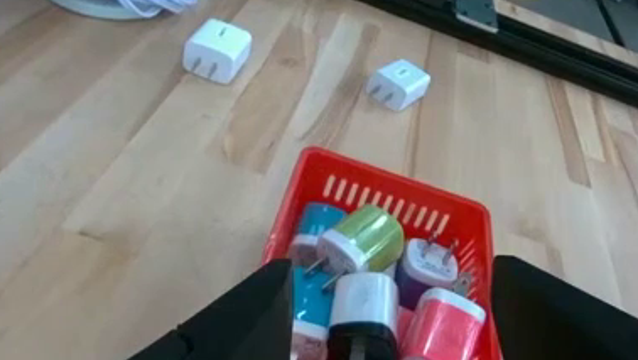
Prompt: i need the depth for point column 71, row 85
Answer in meters. Answer in JSON.
Response: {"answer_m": 0.386}

Prompt: i need the depth for point column 525, row 201
Answer in meters. Answer in JSON.
Response: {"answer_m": 0.429}

Prompt: i need the depth for point column 519, row 223
Answer in meters. Answer in JSON.
Response: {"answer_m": 0.405}

Prompt: i need the depth for point column 561, row 0
Answer in meters. Answer in JSON.
Response: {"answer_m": 3.283}

Prompt: i need the depth for point column 125, row 327
Answer in meters. Answer in JSON.
Response: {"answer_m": 0.269}

Prompt: i need the depth for point column 571, row 208
Answer in meters. Answer in JSON.
Response: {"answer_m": 0.438}

Prompt: depth of point column 613, row 75
Answer in meters. Answer in JSON.
Response: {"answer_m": 0.643}

Prompt: Not the pixel distance, the real one: how far is point column 525, row 201 from point column 561, row 0, in meters? Answer in JSON.
Response: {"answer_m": 3.333}

